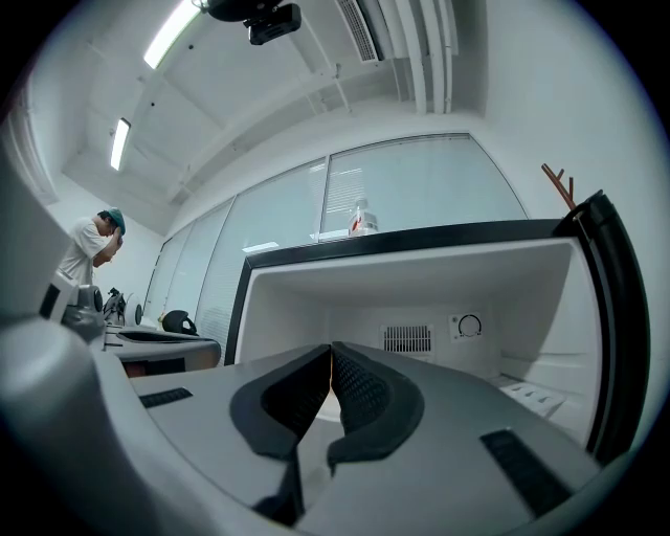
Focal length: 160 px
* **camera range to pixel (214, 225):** 5 ft
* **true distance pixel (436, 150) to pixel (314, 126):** 4 ft
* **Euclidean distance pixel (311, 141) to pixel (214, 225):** 4 ft
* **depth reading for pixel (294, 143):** 4 ft
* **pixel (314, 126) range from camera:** 5 ft
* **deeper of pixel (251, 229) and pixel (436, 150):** Pixel (251, 229)
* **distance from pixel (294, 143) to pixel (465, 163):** 5 ft
